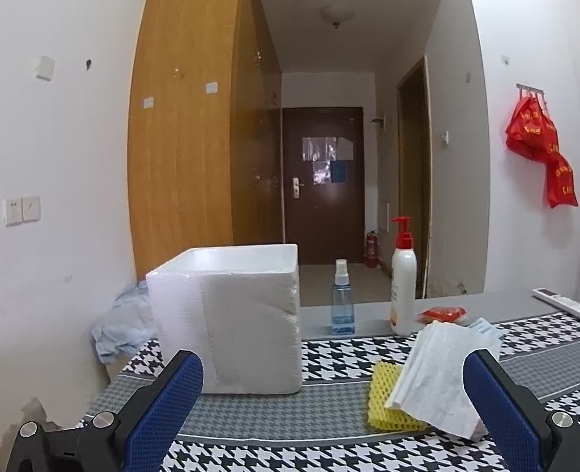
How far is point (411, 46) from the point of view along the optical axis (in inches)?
87.17

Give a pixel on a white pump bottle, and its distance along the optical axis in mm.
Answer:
(403,280), 476 mm

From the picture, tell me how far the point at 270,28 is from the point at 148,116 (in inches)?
71.31

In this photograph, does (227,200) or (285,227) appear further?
(285,227)

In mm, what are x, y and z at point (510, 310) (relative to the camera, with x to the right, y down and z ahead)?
(458, 151, 528)

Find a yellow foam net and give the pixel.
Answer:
(389,398)

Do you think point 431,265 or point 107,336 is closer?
point 107,336

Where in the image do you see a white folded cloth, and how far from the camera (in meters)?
[437, 377], 0.276 meters

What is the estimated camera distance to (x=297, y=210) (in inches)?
158.45

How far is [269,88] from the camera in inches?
107.88

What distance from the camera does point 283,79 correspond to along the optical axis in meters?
3.807

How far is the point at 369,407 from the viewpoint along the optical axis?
29.6 centimetres

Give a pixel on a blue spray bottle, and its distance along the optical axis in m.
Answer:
(343,298), 0.516 m

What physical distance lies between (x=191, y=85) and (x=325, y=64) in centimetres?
265.0

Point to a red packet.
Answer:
[444,313]

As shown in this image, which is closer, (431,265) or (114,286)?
(114,286)

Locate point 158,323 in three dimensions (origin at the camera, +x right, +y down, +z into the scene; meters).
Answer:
(-0.162, 0.102, 0.349)

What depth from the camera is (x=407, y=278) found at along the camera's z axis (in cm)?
47.3

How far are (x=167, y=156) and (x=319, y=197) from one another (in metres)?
2.685

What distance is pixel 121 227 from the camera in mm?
1479

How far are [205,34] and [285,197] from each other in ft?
8.925

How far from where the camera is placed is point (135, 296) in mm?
1430

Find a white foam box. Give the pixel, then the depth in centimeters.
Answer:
(233,319), 34.4 centimeters
